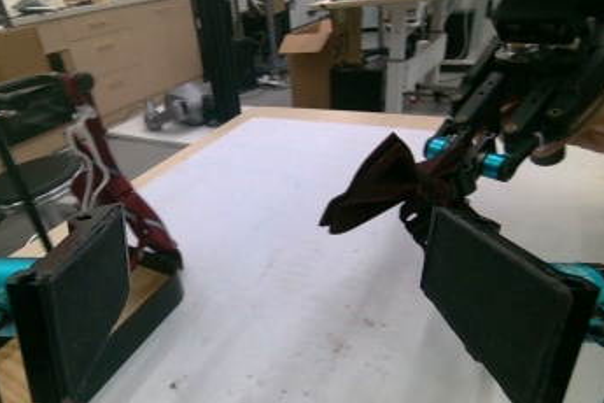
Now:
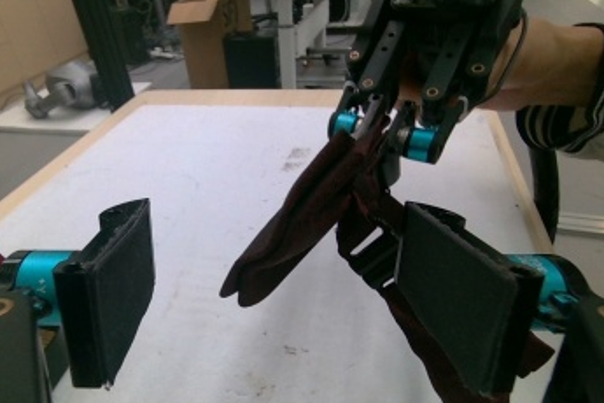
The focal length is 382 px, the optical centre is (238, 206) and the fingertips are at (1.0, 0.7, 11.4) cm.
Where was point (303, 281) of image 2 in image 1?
[389, 271]
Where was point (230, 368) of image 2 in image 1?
[312, 327]
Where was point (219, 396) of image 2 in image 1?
[301, 346]
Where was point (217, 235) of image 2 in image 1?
[313, 225]
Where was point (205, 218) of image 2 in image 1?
[303, 211]
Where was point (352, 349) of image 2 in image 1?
[429, 331]
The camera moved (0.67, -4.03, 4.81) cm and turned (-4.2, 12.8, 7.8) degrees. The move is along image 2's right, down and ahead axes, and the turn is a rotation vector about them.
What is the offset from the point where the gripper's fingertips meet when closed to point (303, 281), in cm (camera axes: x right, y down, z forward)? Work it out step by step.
In image 1: (389, 271)
Lens distortion: small
Without the rotation = (389, 271) rotated by (4.2, -12.8, -7.8) degrees = (301, 225)
Shift in y = 225 - 281 = -56 px
Pixels from centre = 225 - 206 = 19 px
Depth = (focal length * move down - pixels from centre * move ahead) / shift = (382 * (-4.03) - 19 * 4.81) / (-56) = (-1539.46 - 91.39) / (-56) = -1630.85 / (-56) = 29.1 cm
Right of the camera = (x - centre x) * depth / focal length = (303 - 238) * 29.1 / 382 = 5.0 cm
Down from the camera = (y - centre y) * depth / focal length = (281 - 206) * 29.1 / 382 = 5.7 cm
From the fingertips = (right, down, depth) - fingertips = (5.0, 5.7, 29.1) - (1.0, 0.7, 11.4) = (4.0, 5.0, 17.7) cm
Between the fingers? no
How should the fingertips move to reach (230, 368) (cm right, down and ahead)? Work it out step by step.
In image 1: (312, 327)
Lens distortion: small
Without the rotation = (312, 327) rotated by (4.2, -12.8, -7.8) degrees = (239, 290)
Shift in y = 290 - 368 = -78 px
Pixels from centre = 290 - 206 = 84 px
Depth = (focal length * move down - pixels from centre * move ahead) / shift = (382 * (-4.03) - 84 * 4.81) / (-78) = (-1539.46 - 404.04) / (-78) = -1943.5 / (-78) = 24.9 cm
Right of the camera = (x - centre x) * depth / focal length = (230 - 238) * 24.9 / 382 = -0.5 cm
Down from the camera = (y - centre y) * depth / focal length = (368 - 206) * 24.9 / 382 = 10.6 cm
From the fingertips = (right, down, depth) - fingertips = (-0.5, 10.6, 24.9) - (1.0, 0.7, 11.4) = (-1.5, 9.9, 13.5) cm
Between the fingers? no
